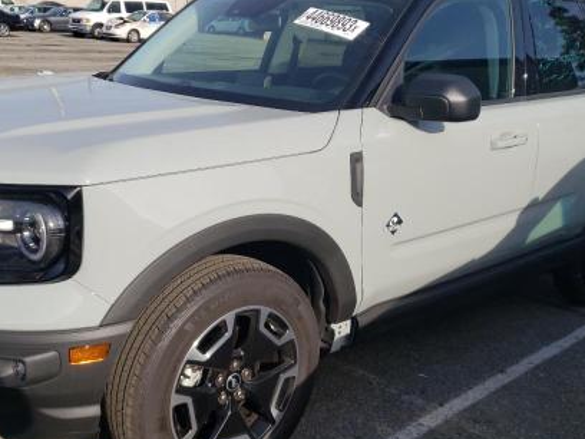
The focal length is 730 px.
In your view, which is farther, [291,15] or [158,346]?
[291,15]

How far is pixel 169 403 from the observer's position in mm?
2384

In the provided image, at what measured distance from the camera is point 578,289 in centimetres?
455

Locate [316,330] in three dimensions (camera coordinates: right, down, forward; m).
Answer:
(0.09, 0.42, 2.77)

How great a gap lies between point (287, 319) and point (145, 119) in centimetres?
87

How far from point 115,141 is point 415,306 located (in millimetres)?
1573

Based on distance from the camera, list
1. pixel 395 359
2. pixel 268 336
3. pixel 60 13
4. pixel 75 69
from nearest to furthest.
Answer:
pixel 268 336, pixel 395 359, pixel 75 69, pixel 60 13

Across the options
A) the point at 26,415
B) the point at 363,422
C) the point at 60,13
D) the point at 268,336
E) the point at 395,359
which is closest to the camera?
the point at 26,415

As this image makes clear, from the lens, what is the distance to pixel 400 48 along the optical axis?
9.73 ft

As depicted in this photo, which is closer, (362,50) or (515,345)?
(362,50)

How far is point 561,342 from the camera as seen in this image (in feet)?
13.7

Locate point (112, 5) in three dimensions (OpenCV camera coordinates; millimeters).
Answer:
(-8301, -9893, 33197)

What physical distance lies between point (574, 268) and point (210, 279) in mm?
2817

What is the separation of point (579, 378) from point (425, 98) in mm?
1847

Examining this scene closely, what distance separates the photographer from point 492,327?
4297 millimetres

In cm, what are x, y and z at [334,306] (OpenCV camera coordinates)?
(16, 34, 288)

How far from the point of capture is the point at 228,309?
243cm

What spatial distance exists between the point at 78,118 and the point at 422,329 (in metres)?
2.40

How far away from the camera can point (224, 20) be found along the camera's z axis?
3642 millimetres

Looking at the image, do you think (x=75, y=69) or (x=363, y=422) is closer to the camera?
(x=363, y=422)

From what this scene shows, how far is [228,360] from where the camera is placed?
2533 mm

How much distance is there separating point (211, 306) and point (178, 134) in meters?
0.57

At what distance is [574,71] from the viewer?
13.0 feet
